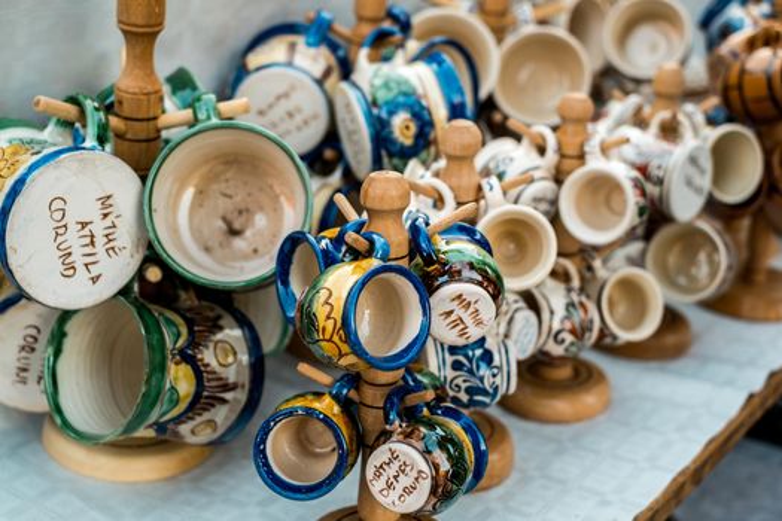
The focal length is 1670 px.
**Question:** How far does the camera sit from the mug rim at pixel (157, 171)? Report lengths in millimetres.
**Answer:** About 838mm

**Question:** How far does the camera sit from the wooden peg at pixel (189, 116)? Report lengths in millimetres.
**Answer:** About 859mm

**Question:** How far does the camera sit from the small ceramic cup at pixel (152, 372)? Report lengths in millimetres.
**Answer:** About 828mm

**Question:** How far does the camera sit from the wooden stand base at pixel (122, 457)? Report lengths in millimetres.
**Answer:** About 885mm

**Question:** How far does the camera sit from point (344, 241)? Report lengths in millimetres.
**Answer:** About 749mm

